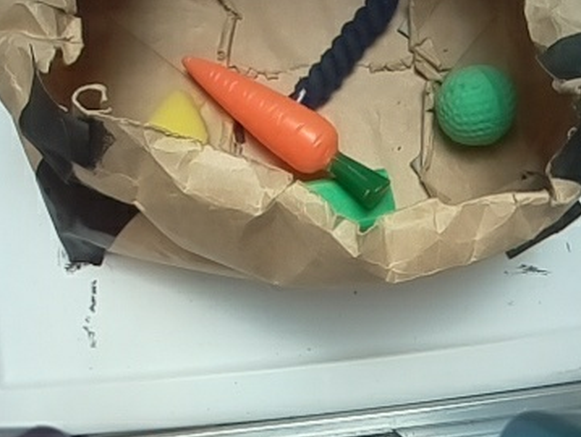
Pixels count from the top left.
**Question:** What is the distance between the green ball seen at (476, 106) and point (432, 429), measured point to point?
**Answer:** 6.7 inches

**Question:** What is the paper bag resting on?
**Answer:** A white surface

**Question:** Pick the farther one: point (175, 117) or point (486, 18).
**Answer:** Point (486, 18)

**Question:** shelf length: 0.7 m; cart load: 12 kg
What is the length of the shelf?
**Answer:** The shelf is 0.7 m long.

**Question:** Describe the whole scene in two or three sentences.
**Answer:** An open brown paper bag with black patches on its outside sits on a white surface. Inside are an orange toy carrot with a green top, a textured green ball, a dark twisted rope, and partly hidden yellow and green items. The white surface has a few dark marks on it.

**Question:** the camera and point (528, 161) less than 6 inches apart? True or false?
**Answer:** False

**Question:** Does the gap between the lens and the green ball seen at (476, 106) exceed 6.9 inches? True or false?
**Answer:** True

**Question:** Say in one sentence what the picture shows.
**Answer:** A crumpled brown paper bag lies open on a white surface with a few colourful objects inside it.

